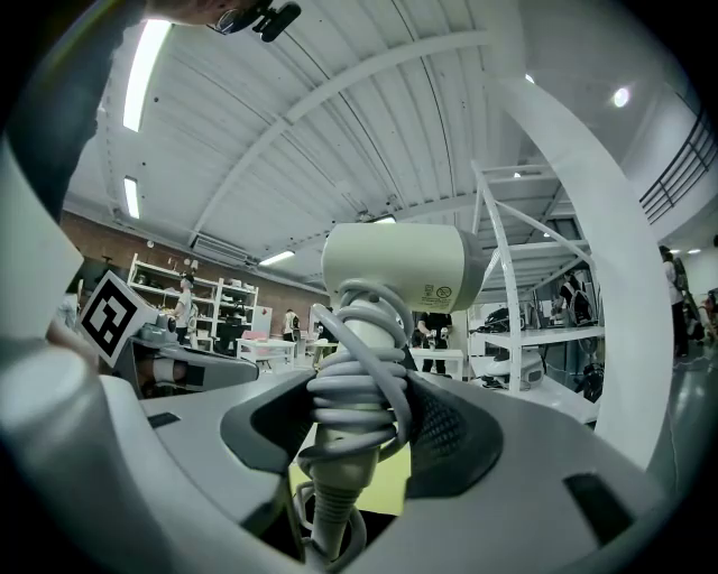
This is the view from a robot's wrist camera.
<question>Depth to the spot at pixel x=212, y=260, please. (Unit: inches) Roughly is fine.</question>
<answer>143 in</answer>
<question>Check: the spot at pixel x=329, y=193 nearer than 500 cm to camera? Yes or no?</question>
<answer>yes</answer>
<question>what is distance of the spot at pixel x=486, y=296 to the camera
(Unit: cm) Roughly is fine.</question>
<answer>159 cm</answer>
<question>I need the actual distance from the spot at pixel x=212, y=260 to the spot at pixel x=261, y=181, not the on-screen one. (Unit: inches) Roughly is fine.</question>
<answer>126 in</answer>
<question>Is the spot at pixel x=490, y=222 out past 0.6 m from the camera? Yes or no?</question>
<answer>yes</answer>
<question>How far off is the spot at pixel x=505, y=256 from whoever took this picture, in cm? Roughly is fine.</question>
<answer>61 cm</answer>
